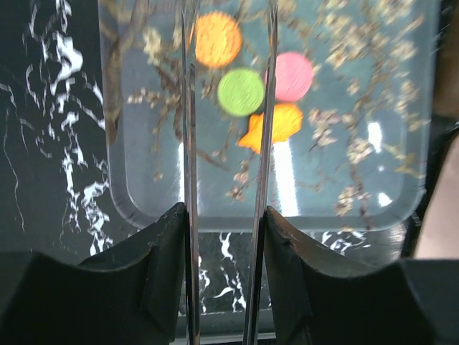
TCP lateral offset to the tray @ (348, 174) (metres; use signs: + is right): 0.120
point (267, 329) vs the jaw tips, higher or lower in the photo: lower
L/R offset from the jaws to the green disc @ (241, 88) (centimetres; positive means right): 1.1
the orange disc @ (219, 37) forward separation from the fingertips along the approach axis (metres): 0.180
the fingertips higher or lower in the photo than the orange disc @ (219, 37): lower
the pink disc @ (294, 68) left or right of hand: right
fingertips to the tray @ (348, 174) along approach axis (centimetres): 10.2
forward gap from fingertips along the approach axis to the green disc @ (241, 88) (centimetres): 15.2
